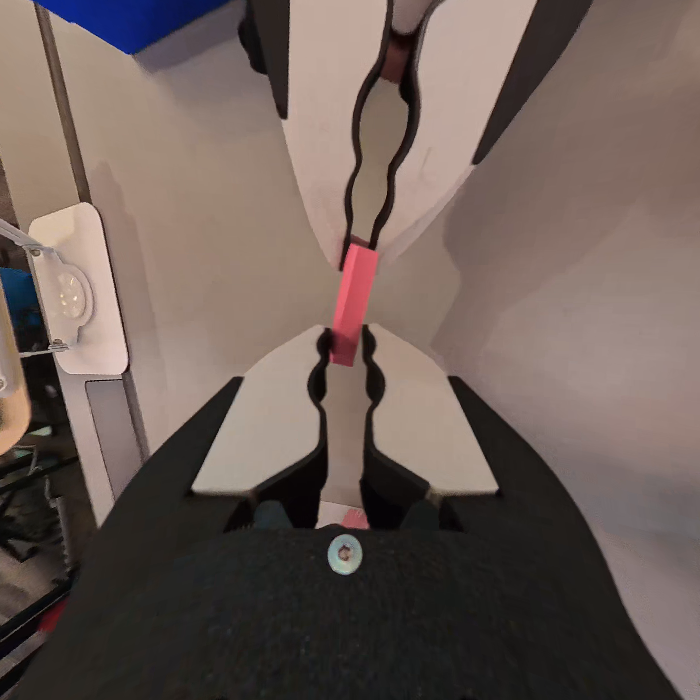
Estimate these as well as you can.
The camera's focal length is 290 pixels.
Compared with the pink block at pixel [354, 299], is the pale desk at pixel [568, 303] farther from the camera? True or false? True
Do you think the surface at [697, 188] or the blue bin at pixel [144, 22] is closer to the camera? The surface at [697, 188]
Is the surface at [535, 72] further back in the scene than the surface at [187, 279]? True or false? False
